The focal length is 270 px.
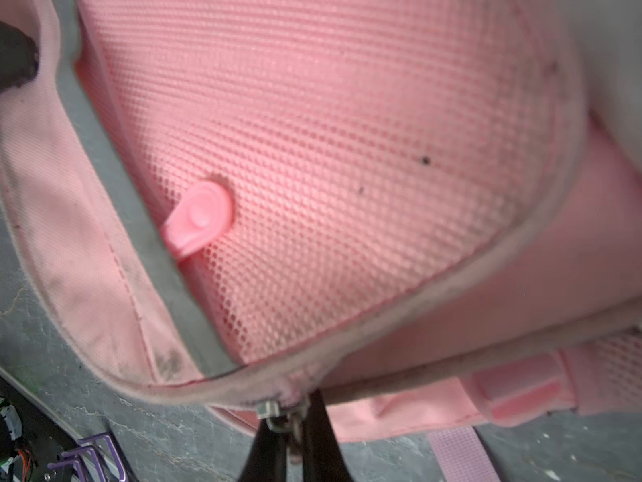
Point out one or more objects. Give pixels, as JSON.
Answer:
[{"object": "pink mesh panel", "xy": [323, 167]}]

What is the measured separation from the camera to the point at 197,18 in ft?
0.25

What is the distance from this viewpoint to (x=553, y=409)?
138 millimetres

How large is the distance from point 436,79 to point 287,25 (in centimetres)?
3.7

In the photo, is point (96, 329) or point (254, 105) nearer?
point (254, 105)

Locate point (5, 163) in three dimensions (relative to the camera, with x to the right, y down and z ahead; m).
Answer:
(-0.126, -0.029, 0.097)

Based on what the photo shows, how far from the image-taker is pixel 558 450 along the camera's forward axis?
15.2 centimetres

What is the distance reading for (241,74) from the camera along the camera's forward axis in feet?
0.23

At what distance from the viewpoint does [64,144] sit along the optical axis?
0.284 ft

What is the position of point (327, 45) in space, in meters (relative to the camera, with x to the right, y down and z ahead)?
(0.001, -0.041, 0.061)

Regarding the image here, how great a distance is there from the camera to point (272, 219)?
67 millimetres

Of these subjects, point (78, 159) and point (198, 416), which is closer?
point (78, 159)

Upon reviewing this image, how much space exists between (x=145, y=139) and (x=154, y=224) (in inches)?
1.05

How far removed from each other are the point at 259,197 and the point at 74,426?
36.4 centimetres

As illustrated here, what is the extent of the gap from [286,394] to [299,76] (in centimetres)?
7.3

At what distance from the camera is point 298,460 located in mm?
66

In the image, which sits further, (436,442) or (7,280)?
(7,280)

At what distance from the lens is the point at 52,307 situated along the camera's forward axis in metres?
0.10
